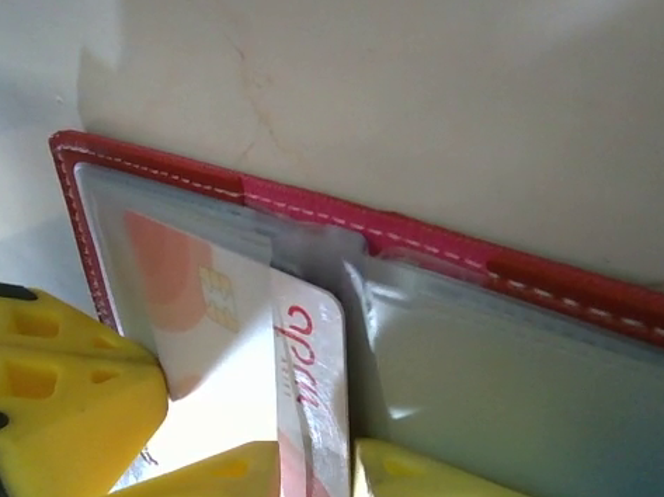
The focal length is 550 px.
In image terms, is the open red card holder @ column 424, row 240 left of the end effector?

no

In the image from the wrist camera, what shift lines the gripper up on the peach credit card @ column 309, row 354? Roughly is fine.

0 cm left and 2 cm up

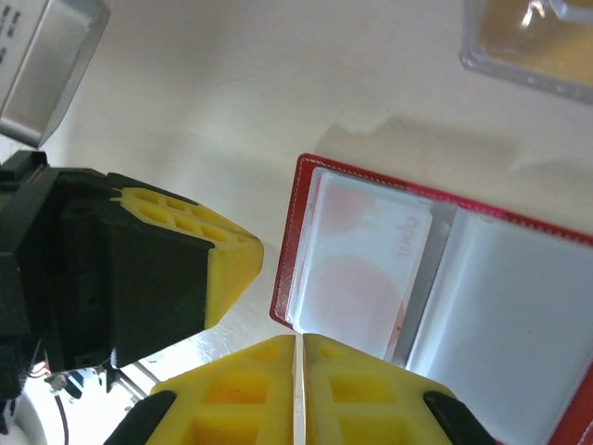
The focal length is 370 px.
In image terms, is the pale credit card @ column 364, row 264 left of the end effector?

no

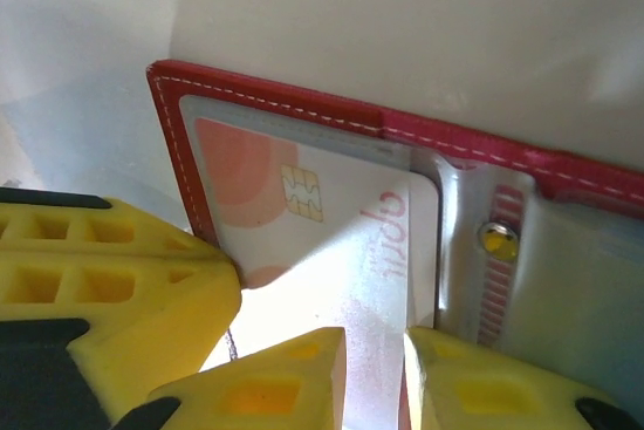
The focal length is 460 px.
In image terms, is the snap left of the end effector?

no

